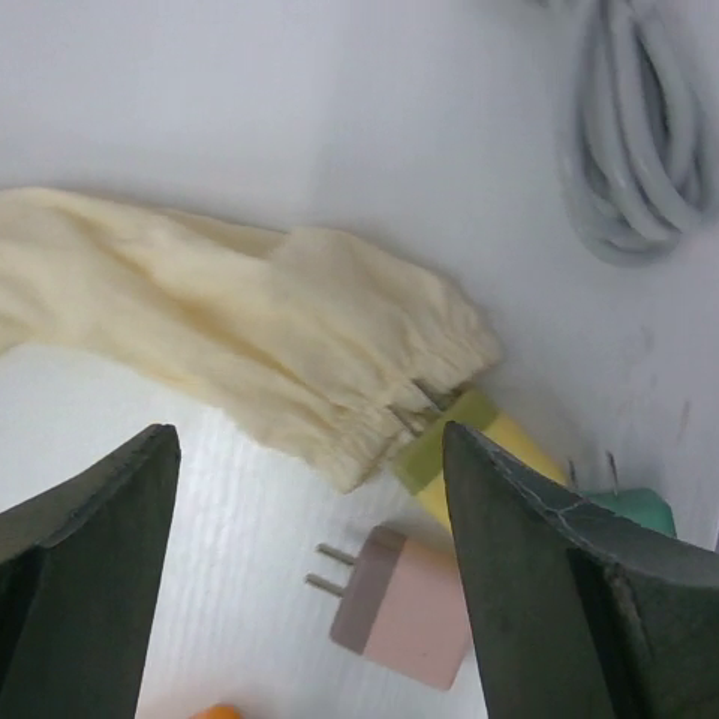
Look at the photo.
which side of the image does the yellow plug near x=417, y=465 need to move toward to line up with the gripper? left
Determine whether a 2 inches forward translation of the gripper moves the fingertips beyond the point level with the yellow plug near x=417, y=465. Yes or no? yes
